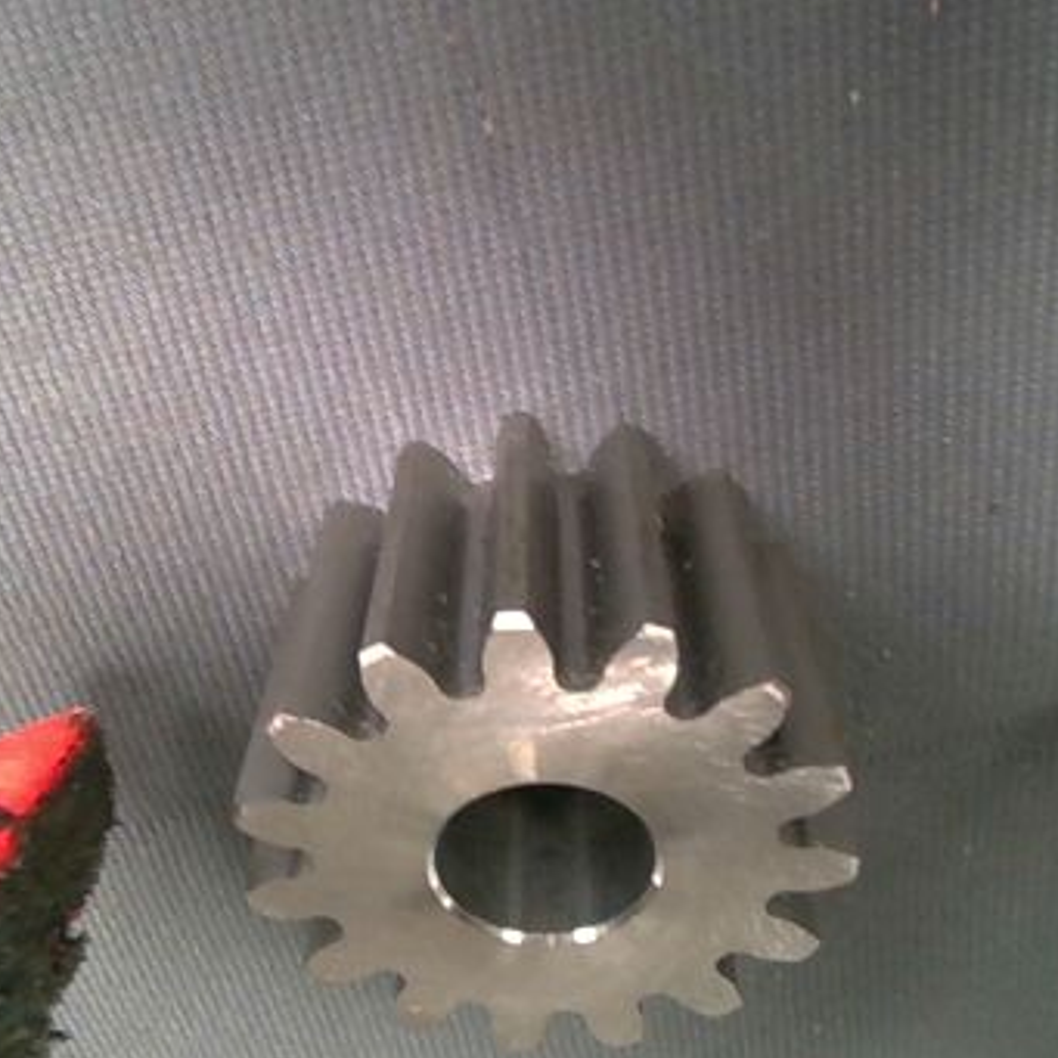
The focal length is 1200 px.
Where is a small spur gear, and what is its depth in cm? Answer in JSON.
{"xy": [547, 767], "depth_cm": 7.8}
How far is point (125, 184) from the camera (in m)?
0.09
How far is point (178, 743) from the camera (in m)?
0.11
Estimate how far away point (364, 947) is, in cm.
8.6
